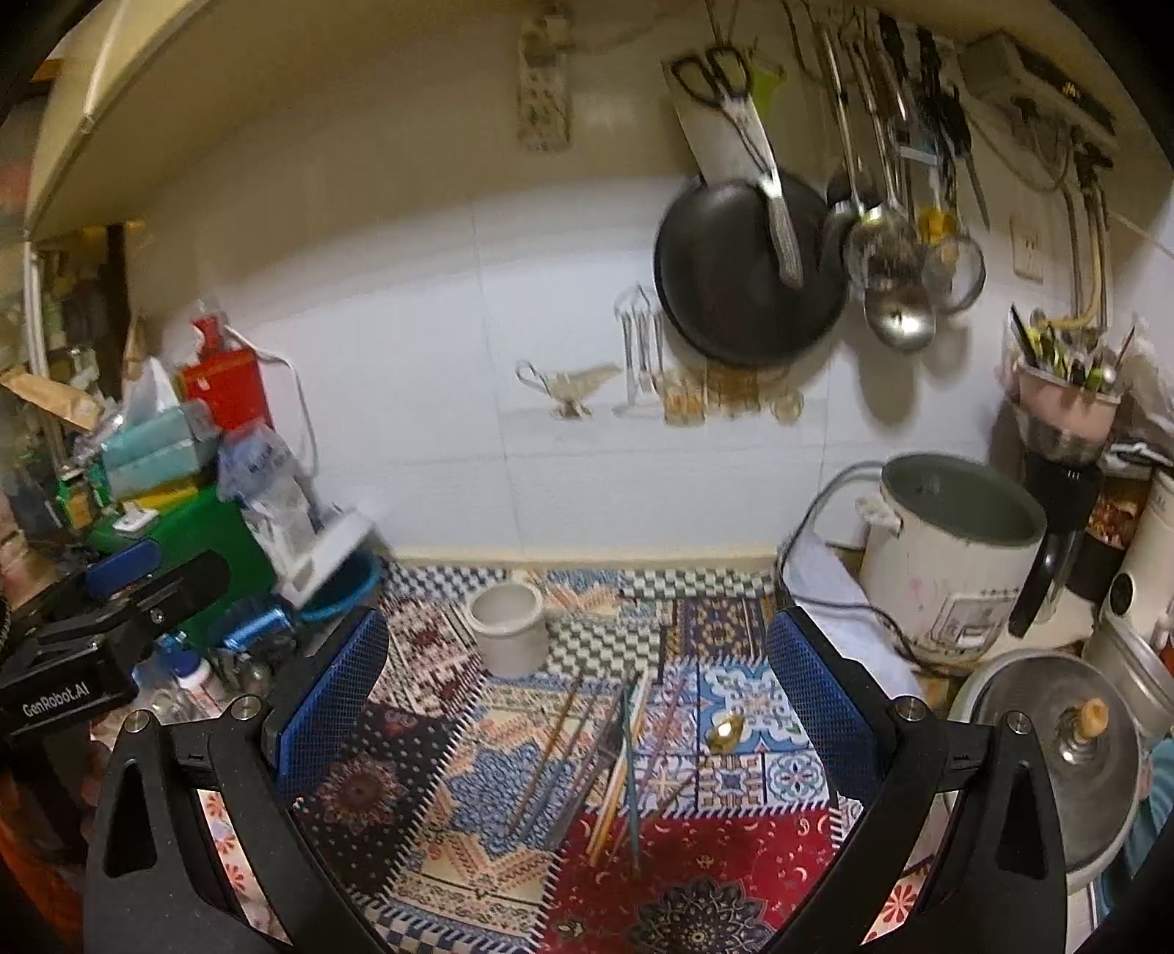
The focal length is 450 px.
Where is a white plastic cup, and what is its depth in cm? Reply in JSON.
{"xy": [511, 657], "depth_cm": 47.9}
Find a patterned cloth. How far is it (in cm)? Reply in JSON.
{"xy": [467, 856], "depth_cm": 29.2}
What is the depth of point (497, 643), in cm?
46.8
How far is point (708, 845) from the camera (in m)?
0.284
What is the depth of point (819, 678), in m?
0.083
